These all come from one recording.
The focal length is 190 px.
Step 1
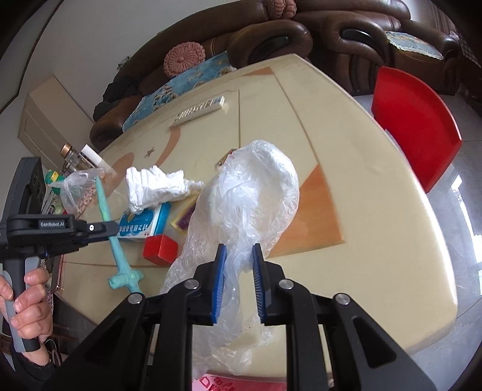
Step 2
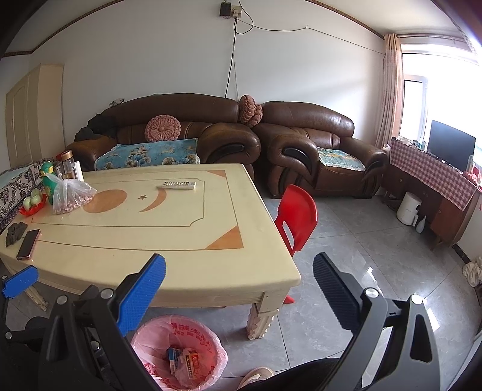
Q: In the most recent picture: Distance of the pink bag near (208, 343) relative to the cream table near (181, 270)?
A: 0.278 metres
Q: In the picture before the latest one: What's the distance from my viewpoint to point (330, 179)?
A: 0.186 metres
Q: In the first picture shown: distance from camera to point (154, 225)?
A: 0.227 metres
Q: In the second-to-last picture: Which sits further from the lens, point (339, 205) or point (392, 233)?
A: point (339, 205)
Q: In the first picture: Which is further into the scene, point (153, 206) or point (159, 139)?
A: point (159, 139)
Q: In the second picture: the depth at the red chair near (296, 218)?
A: 0.718 metres
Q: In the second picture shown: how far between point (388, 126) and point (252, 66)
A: 2.210 metres
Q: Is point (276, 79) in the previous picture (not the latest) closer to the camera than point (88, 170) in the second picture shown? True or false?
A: true
